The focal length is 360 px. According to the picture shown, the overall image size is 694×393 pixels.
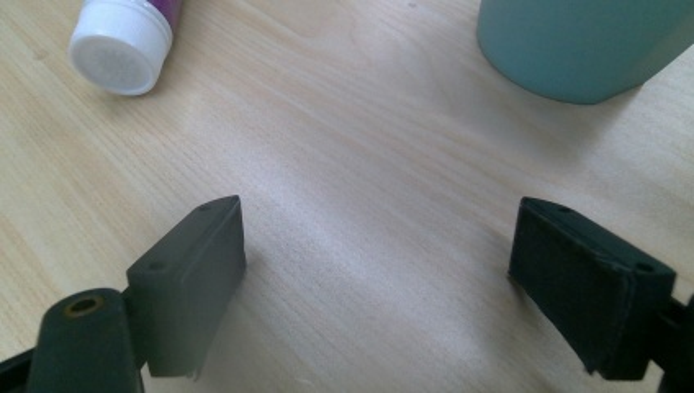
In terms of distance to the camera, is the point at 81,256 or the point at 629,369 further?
the point at 81,256

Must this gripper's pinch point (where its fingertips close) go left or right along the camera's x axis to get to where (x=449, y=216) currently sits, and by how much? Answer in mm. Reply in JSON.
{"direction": "right", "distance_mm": 23}

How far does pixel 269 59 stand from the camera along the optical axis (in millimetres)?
147

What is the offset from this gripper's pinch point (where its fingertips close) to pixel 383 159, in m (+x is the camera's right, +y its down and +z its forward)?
(0.004, -0.019, 0.010)

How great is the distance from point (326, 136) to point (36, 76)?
0.409ft

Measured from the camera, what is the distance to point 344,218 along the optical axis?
0.111m

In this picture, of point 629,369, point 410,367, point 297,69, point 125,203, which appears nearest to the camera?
point 629,369

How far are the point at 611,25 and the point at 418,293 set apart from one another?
0.324ft

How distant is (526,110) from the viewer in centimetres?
13.1

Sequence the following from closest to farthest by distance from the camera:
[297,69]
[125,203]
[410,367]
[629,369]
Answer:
[629,369]
[410,367]
[125,203]
[297,69]

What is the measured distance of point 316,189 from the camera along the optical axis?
0.383 ft

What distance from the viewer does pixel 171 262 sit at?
61 mm

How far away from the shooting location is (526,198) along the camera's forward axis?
8.5 cm

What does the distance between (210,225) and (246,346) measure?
0.129 ft

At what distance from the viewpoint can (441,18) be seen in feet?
0.519

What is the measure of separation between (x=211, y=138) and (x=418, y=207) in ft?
0.252

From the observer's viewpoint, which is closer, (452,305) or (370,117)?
(452,305)

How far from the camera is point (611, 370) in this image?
0.201ft

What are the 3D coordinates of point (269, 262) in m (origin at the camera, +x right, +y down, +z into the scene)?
(-0.023, 0.020, 0.105)

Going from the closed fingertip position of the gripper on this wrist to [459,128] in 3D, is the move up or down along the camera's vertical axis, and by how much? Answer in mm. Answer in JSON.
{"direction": "up", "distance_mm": 31}

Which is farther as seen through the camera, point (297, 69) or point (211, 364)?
point (297, 69)

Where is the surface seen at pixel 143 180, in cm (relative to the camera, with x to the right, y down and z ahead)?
(-6.9, -0.5, 12.0)

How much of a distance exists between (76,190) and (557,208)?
14.3cm

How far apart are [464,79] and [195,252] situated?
0.390 ft

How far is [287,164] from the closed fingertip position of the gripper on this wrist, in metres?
0.035

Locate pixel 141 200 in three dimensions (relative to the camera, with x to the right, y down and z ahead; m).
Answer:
(-0.067, 0.002, 0.116)

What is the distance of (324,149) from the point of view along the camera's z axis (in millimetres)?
124
